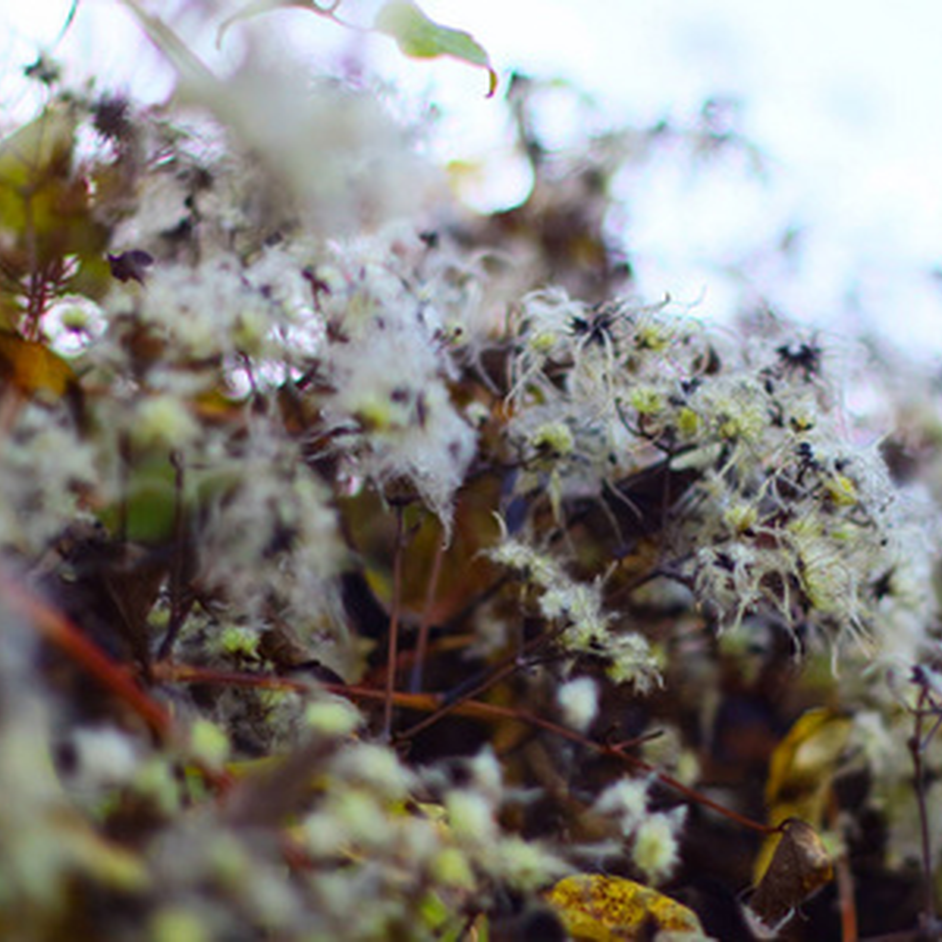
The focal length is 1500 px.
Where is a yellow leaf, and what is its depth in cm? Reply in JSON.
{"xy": [802, 774], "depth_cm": 41.7}
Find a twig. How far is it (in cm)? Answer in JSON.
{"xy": [456, 708], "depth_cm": 34.8}
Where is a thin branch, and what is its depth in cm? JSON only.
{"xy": [394, 620], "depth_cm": 33.3}
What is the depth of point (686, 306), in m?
0.366
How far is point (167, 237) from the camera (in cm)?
40.4
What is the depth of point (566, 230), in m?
0.548
